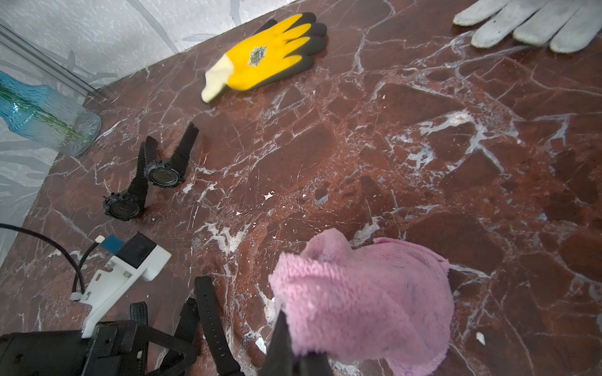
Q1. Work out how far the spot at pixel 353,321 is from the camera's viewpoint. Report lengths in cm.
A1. 7.8 cm or so.

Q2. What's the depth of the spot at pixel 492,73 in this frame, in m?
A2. I'd say 0.237 m.

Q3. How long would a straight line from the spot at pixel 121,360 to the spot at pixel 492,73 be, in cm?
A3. Somewhere around 45.0 cm.

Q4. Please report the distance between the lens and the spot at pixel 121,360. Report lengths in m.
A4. I'd estimate 0.174 m.

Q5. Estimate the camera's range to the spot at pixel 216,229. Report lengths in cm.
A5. 30.4 cm from the camera.

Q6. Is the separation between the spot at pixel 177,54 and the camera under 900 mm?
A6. yes

